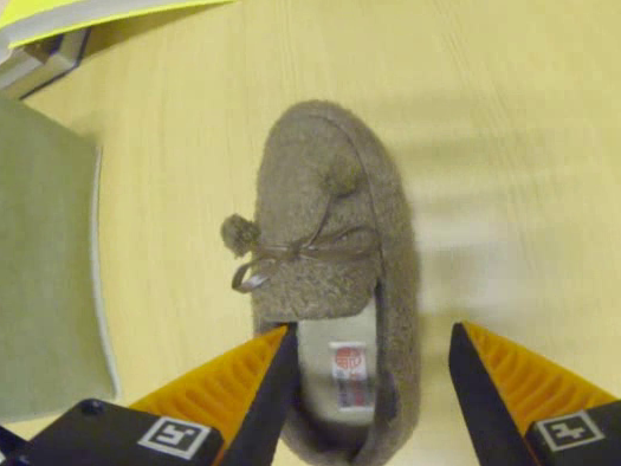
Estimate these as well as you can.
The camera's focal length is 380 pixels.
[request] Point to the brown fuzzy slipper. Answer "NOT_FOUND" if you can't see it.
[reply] (337, 245)
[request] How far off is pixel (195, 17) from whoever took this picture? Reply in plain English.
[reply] Roughly 30.4 cm from the viewpoint.
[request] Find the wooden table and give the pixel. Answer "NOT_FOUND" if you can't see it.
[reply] (545, 104)
